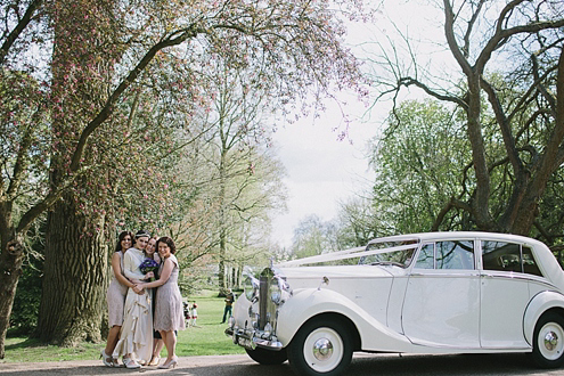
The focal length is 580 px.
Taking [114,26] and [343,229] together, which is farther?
[343,229]

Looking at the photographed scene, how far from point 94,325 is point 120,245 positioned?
3.75 meters

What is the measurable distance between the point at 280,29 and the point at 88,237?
18.7ft

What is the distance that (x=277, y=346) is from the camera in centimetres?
705

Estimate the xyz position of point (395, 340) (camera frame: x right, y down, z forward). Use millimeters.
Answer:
(1479, 1975, 7545)

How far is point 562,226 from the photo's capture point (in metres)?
19.7

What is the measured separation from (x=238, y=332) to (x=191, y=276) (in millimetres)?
17286

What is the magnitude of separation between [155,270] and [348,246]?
26.6m

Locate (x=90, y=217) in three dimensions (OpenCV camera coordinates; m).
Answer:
(-3.34, 0.51, 10.20)

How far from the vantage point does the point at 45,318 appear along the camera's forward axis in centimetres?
1167

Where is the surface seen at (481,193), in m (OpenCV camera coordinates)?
(5.02, 0.13, 14.69)

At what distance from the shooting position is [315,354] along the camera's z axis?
23.8 ft

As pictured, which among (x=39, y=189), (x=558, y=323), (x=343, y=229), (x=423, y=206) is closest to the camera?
(x=558, y=323)

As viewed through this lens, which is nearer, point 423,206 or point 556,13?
point 556,13

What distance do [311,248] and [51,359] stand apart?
52.7 metres

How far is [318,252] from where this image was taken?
5997 centimetres

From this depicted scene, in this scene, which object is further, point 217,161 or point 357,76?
point 217,161

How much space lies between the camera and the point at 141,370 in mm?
8114

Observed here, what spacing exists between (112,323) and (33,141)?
3.20m

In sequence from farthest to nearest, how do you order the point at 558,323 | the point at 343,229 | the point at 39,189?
1. the point at 343,229
2. the point at 39,189
3. the point at 558,323

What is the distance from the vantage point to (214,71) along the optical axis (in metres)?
10.1

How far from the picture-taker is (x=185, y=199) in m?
21.7

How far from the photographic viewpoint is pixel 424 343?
7725 mm
